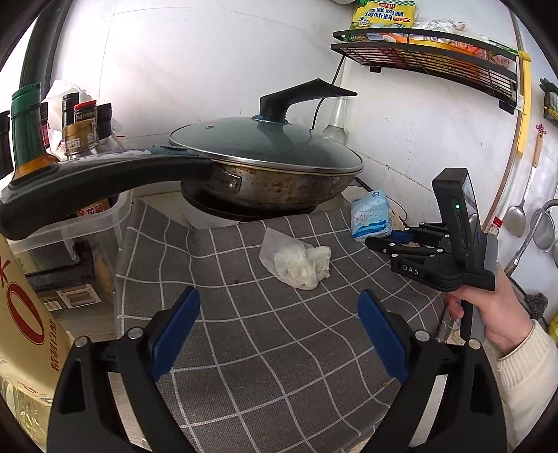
Q: What distance separates point (409, 99) from the crumpled white tissue at (302, 261)?
A: 0.422 m.
Q: Report the depth value at point (384, 309).
A: 0.085 m.
Q: Which has the larger distance to the camera, point (366, 153) or point (110, 129)?
A: Point (366, 153).
Q: From where this photo was taken, how far away is the crumpled white tissue at (302, 261)?
A: 0.223 m.
Q: Estimate the camera's range to point (150, 76).
A: 0.285 m.
Q: Seen from the camera, which is farther off, point (298, 270) or point (375, 83)?
A: Point (375, 83).
Q: What's the camera depth reading for point (409, 99)?
A: 0.330 m.
Q: Can you estimate how far point (366, 153) is from point (150, 76)?
A: 0.520 m.
